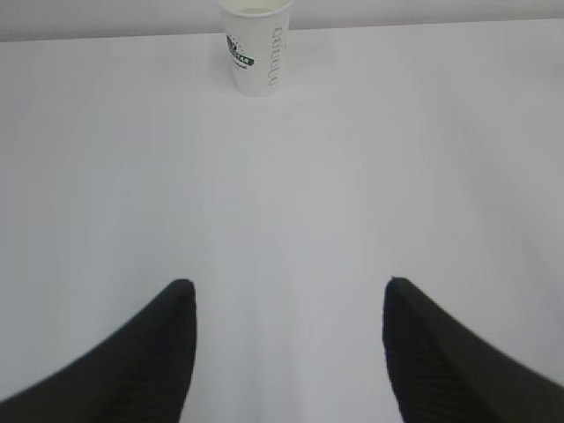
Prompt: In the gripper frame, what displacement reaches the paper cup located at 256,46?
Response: left by 3.2 centimeters, up by 5.6 centimeters, forward by 40.2 centimeters

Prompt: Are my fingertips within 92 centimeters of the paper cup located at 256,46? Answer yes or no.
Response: yes

